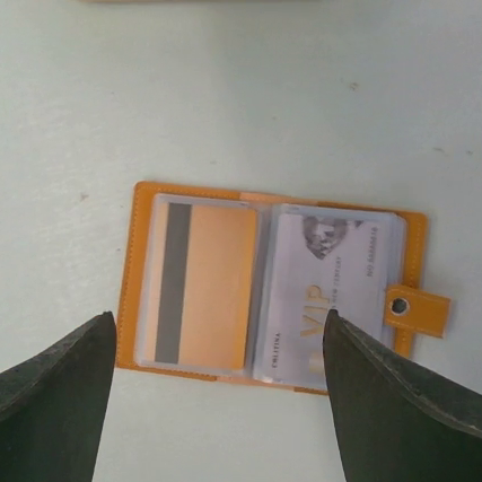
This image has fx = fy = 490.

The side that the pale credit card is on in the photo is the right.
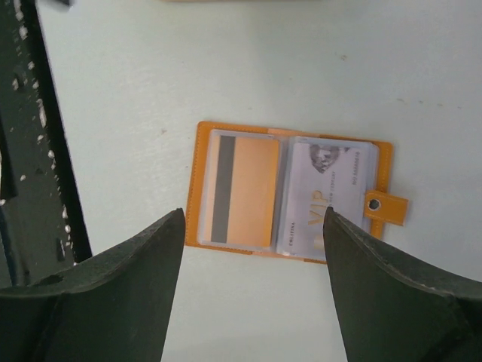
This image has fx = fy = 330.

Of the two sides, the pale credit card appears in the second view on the right.
